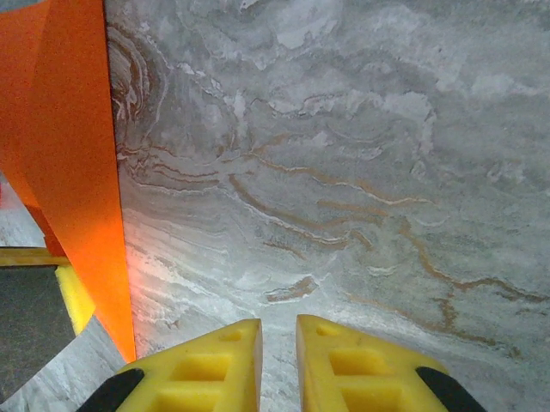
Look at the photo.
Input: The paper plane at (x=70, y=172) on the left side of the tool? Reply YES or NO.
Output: YES
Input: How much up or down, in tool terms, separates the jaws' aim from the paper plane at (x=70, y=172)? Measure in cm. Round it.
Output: Estimate: 2 centimeters up.
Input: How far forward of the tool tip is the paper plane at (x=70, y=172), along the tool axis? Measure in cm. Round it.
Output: 8 centimeters ahead.
